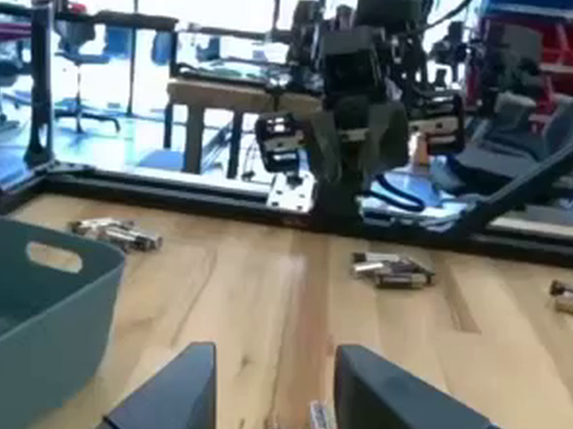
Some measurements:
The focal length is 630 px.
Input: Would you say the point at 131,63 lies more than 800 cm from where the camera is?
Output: No
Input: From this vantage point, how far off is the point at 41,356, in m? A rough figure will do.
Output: 0.29 m or so.
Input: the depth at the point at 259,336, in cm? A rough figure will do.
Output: About 42 cm from the camera.
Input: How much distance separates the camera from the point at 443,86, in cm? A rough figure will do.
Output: Estimated at 56 cm.
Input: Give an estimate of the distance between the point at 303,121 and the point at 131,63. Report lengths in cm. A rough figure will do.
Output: Around 287 cm, point to point.
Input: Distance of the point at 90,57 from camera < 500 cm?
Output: Yes
